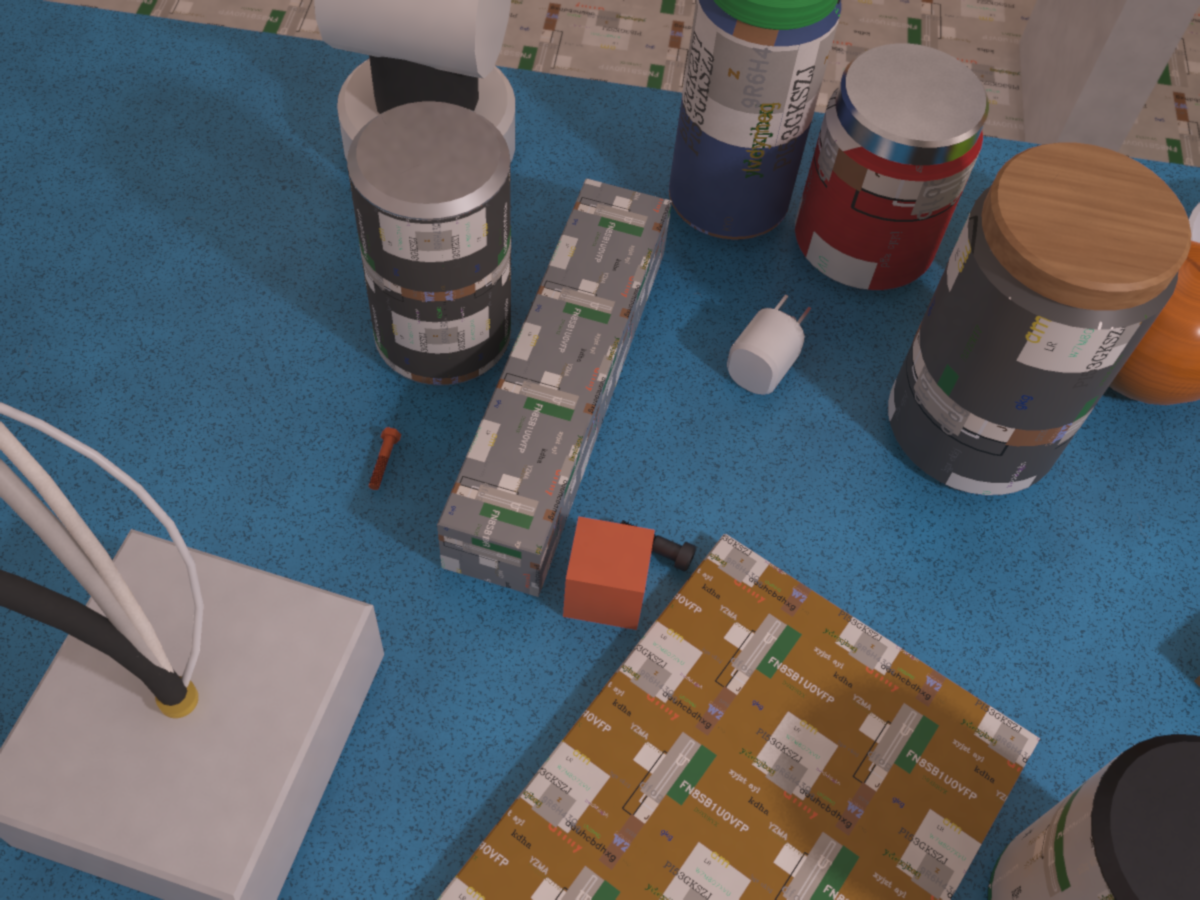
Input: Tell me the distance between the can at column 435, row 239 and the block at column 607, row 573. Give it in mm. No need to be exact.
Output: 151 mm
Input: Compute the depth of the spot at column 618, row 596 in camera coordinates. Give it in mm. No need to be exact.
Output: 504 mm
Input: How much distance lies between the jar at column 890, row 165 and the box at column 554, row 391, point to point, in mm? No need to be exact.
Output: 185 mm
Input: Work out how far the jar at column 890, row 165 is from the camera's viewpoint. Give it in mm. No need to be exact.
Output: 564 mm
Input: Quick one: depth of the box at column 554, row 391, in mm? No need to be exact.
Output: 542 mm
